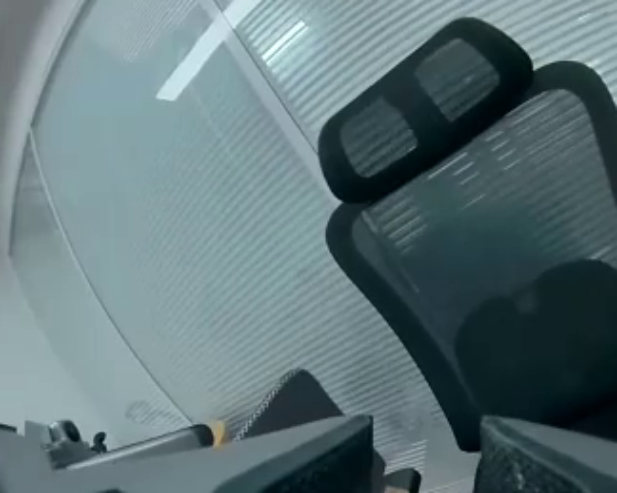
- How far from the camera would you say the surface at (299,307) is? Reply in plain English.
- The z-distance from the camera to the surface at (299,307) is 29.3 inches.
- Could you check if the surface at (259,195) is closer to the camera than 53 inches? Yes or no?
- Yes.
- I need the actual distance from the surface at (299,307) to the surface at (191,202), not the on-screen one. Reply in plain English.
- In the real scene, the surface at (299,307) and the surface at (191,202) are separated by 15.9 inches, point to point.
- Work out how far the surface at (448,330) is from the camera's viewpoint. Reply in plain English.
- The z-distance from the camera to the surface at (448,330) is 16.0 inches.
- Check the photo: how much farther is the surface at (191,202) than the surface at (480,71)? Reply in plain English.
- The additional distance from the camera to the surface at (191,202), beyond the surface at (480,71), is 19.1 inches.
